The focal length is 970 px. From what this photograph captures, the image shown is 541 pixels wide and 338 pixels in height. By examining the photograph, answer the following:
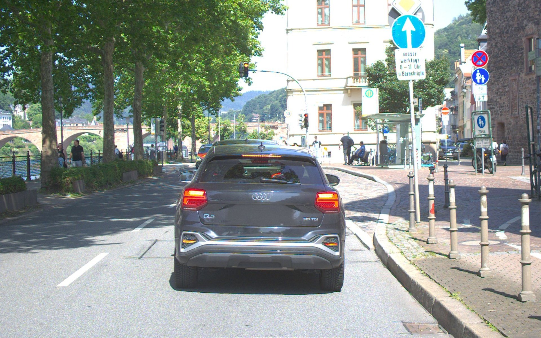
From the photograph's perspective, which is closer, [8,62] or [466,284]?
[466,284]

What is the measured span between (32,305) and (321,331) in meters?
2.98

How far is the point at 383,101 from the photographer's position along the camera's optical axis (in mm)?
46685

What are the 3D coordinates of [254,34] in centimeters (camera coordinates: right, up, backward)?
(-69, 648, -4810)

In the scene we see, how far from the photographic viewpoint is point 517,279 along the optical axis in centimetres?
959

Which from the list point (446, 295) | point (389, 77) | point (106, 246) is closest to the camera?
point (446, 295)

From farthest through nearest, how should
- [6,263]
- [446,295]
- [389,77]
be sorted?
[389,77] → [6,263] → [446,295]

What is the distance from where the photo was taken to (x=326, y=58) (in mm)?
73619

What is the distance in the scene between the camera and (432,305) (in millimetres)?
9172

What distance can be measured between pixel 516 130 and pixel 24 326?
5133 centimetres

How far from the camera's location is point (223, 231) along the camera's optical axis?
31.3 ft

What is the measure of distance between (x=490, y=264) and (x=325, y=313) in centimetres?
248

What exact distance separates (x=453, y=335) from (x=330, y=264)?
5.92 feet

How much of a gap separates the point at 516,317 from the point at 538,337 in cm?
82

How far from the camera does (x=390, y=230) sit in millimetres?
15000

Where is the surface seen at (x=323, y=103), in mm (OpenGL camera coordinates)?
(3369, 3817, -59660)

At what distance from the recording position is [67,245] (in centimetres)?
1483

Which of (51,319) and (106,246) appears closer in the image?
(51,319)

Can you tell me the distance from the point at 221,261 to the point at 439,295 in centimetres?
212

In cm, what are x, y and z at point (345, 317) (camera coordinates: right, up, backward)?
(71, -139, -887)

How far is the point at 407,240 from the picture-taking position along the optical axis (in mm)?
13472

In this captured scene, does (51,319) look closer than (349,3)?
Yes

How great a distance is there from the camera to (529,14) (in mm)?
54240
